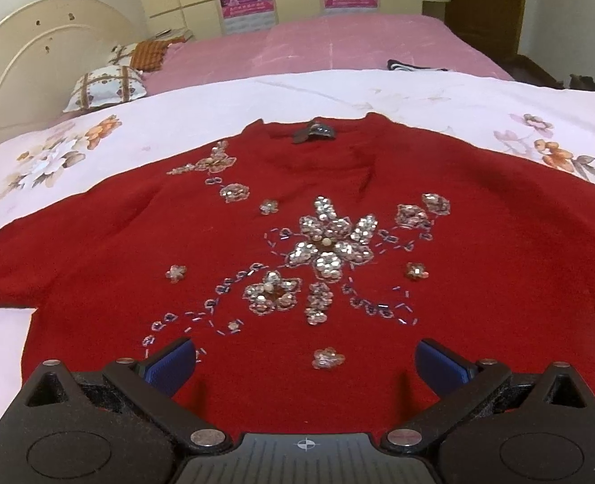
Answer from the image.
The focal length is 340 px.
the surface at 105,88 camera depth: 1165 mm
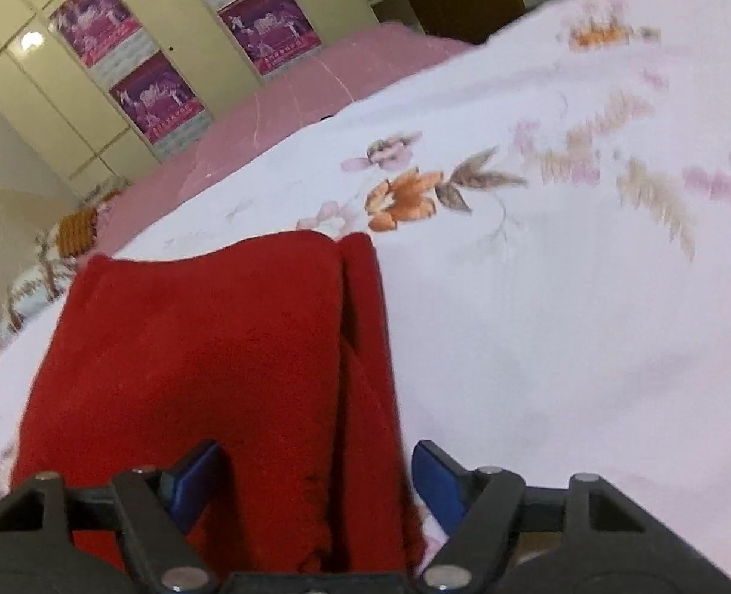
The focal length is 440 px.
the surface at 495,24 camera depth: 2751 mm
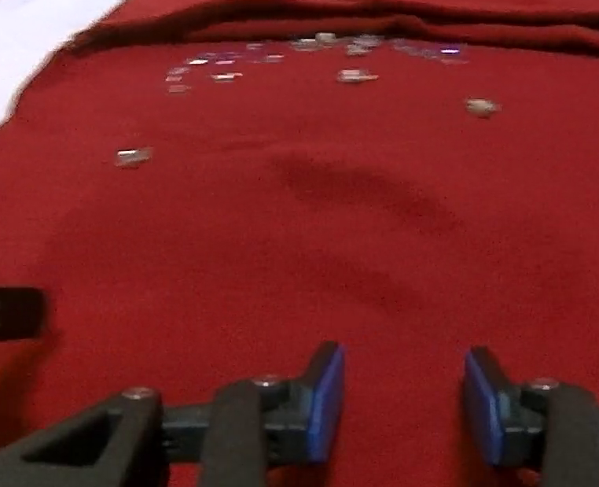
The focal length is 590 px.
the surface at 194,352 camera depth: 197 mm
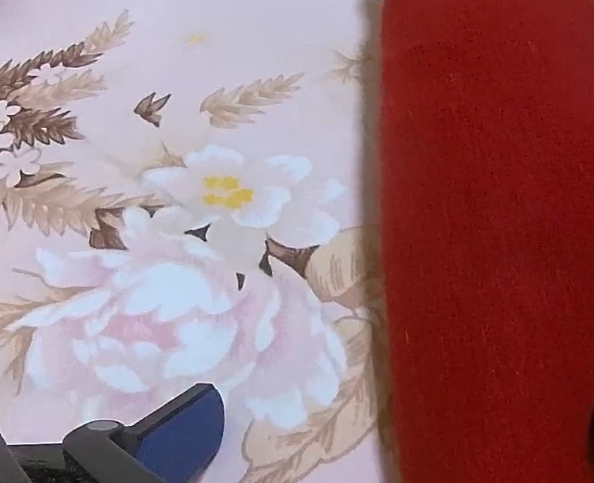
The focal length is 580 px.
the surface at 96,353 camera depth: 165 mm
